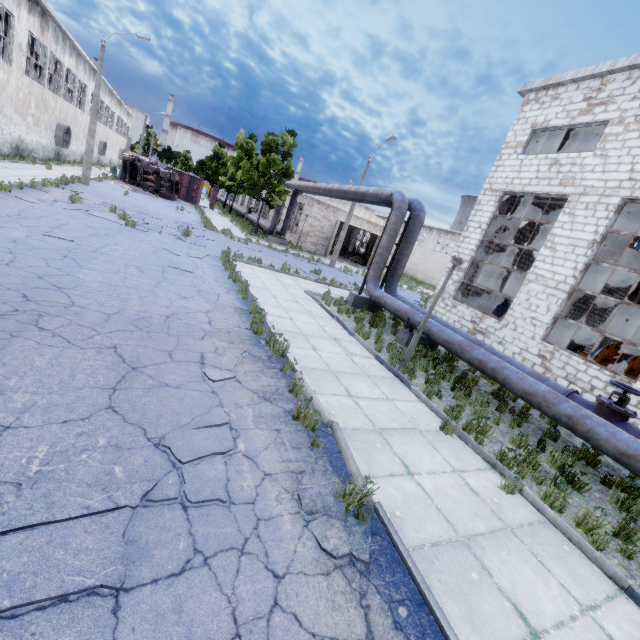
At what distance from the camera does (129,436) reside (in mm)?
3705

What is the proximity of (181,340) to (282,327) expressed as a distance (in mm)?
3152

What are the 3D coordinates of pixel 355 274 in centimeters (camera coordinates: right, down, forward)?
(310, -398, 2798)

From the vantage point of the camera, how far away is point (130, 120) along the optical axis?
63188 millimetres

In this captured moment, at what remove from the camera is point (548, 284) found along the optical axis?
38.4ft

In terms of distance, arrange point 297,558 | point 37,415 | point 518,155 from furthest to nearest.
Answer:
point 518,155
point 37,415
point 297,558

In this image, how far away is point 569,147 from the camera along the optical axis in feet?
51.1

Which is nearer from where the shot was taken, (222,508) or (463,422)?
(222,508)

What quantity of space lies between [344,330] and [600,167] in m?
10.4

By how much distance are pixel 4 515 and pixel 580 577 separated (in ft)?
20.5

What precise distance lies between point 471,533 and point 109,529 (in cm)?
410

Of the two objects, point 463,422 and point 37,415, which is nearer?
point 37,415

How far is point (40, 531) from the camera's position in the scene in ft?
8.27

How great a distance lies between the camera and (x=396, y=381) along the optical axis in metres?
8.09

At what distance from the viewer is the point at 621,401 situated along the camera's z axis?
703 centimetres

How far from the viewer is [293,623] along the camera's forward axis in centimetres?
256

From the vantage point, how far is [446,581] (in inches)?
132

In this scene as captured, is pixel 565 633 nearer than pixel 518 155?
Yes

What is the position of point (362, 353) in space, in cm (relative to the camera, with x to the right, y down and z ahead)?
(121, 95, 909)

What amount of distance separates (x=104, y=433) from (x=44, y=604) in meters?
1.69

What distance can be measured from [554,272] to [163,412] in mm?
13217

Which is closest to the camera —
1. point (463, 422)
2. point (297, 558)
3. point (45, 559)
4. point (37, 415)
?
point (45, 559)

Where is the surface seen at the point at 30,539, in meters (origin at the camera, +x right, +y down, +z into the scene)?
(-2.22, 1.68, 2.45)
